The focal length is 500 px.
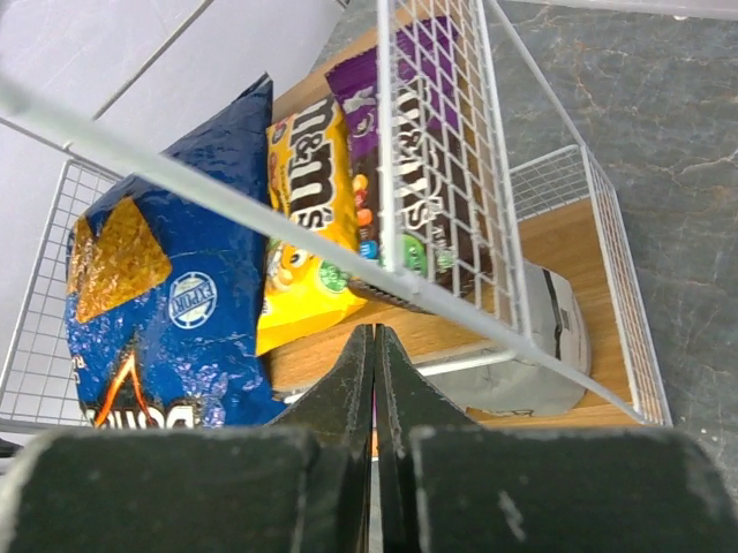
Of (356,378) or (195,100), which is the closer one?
(356,378)

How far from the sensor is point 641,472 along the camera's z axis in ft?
0.103

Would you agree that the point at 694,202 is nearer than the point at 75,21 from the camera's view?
Yes

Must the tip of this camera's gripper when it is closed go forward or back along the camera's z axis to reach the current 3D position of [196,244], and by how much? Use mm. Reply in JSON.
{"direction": "forward", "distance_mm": 110}

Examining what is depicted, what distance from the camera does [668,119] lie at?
403 millimetres

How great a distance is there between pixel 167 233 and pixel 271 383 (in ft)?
0.340

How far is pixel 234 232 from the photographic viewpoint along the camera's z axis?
0.258m

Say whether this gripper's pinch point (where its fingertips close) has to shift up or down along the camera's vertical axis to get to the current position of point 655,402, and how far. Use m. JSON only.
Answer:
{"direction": "down", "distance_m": 0.068}

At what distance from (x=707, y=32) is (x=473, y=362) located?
404 millimetres

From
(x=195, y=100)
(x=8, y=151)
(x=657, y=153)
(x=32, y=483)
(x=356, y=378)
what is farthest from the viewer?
(x=195, y=100)

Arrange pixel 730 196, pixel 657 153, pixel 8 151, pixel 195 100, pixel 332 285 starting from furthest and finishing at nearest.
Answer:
pixel 195 100, pixel 8 151, pixel 657 153, pixel 730 196, pixel 332 285

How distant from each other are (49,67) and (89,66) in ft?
0.157

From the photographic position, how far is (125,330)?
27.0cm

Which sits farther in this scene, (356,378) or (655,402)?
(655,402)

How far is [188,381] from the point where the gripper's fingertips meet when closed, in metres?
0.135

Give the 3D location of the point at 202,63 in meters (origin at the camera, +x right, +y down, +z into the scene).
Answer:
(-0.255, -0.326, 0.764)

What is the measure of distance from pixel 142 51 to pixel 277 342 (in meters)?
0.662

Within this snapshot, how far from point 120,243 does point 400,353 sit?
231 millimetres

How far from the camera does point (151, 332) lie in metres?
0.260

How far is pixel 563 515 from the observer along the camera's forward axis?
3.0cm

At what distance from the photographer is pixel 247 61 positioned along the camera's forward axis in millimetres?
798

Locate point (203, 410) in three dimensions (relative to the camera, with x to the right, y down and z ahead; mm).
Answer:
(-79, 64, 238)

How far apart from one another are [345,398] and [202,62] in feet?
2.617

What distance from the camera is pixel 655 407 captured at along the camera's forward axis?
33.1 centimetres

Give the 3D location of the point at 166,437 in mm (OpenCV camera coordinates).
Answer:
(-14, 11, 34)

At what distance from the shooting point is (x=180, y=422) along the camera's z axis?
24.4cm

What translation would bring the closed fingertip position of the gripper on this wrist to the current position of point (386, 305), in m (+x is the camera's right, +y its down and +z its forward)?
(0.006, -0.006, 0.050)
